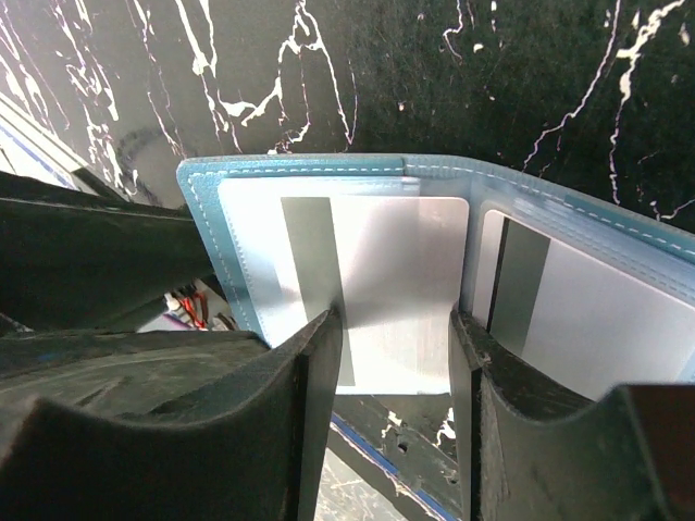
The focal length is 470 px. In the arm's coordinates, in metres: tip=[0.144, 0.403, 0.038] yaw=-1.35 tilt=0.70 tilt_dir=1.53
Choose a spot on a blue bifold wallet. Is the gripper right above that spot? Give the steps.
Blue bifold wallet: at (387, 237)
Spot straight below the gripper: (398, 314)
Offset right in the picture ~ -0.004 m
Offset up in the picture ~ 0.030 m
Picture right, in the arm's axes = (cos(yaw), sin(yaw)) = (cos(-1.35), sin(-1.35)) = (0.219, -0.976)
Picture up, in the arm's axes = (-sin(yaw), cos(yaw)) = (0.976, 0.219)
Move = offset right * picture right + offset up * picture up = -0.004 * (0.219, -0.976) + 0.030 * (0.976, 0.219) = (0.028, 0.010) m
Target = tip + move = (0.144, 0.403) + (0.028, 0.010) = (0.172, 0.413) m
Length of the move = sqrt(0.028**2 + 0.010**2) = 0.030 m
Lined up (within 0.02 m)? 0.030 >= 0.02, so no
